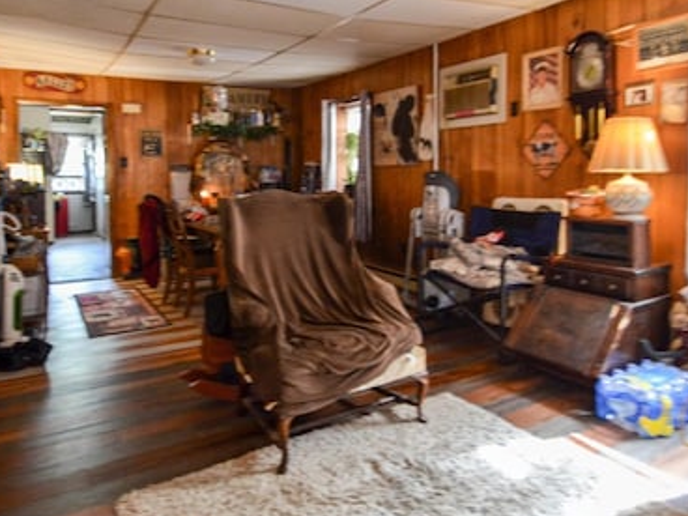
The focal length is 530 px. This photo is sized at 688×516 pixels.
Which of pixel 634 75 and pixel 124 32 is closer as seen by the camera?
pixel 634 75

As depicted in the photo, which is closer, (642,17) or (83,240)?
(642,17)

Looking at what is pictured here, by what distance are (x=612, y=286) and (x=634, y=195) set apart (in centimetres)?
53

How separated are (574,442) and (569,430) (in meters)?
0.11

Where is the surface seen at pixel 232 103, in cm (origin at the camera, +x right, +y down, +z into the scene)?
(-147, -207, 703)

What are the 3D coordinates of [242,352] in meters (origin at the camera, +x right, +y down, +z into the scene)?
(-0.48, 0.44, 2.59)

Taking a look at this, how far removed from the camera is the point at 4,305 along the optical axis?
354 cm

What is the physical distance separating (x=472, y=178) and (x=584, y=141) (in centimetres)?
116

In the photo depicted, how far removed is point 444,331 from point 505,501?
213 cm

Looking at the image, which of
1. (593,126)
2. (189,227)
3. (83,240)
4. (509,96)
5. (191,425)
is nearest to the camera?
(191,425)

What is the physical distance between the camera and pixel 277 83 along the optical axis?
6911 millimetres

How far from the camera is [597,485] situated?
2119mm

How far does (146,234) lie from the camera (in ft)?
18.5

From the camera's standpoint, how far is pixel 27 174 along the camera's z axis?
17.2ft

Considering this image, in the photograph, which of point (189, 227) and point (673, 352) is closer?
point (673, 352)

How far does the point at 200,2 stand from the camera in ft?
11.5

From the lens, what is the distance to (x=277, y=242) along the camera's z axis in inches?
114

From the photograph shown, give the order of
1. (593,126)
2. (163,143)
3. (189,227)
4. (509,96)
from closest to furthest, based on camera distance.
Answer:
(593,126) < (509,96) < (189,227) < (163,143)

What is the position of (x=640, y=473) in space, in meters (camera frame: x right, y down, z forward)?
(1.21, 0.87, 2.20)

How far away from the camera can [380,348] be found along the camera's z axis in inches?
97.2

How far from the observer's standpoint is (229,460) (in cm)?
239

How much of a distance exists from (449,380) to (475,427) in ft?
2.07

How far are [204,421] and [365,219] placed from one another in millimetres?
3483
